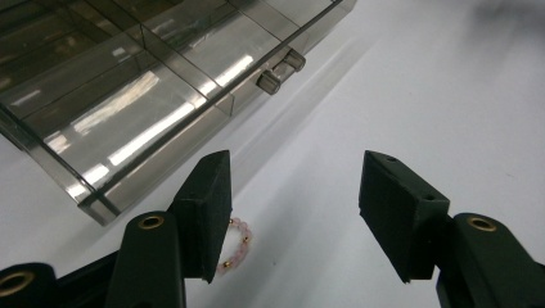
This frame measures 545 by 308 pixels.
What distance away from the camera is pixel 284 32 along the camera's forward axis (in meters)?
0.247

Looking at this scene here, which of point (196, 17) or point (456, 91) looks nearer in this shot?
point (196, 17)

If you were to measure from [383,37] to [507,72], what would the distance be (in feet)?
0.393

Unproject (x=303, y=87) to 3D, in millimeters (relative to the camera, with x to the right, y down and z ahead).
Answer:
(24, -51, 215)

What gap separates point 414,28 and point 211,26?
0.652 ft

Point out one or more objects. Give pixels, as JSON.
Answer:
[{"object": "small pink bead bracelet", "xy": [235, 249]}]

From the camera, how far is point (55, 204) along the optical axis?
148 mm

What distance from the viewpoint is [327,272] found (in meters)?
0.149

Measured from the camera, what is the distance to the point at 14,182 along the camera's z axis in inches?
5.97

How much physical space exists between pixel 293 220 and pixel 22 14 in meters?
0.247

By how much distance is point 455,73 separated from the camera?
0.817 ft

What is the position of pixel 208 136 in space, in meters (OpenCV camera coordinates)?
(-0.042, -0.011, 0.182)

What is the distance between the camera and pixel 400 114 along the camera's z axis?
0.704 ft

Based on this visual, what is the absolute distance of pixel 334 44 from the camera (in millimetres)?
247

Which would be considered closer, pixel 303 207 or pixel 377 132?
pixel 303 207

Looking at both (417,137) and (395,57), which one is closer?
(417,137)

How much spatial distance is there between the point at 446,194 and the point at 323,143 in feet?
0.288

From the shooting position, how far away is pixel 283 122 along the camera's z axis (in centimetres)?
19.6
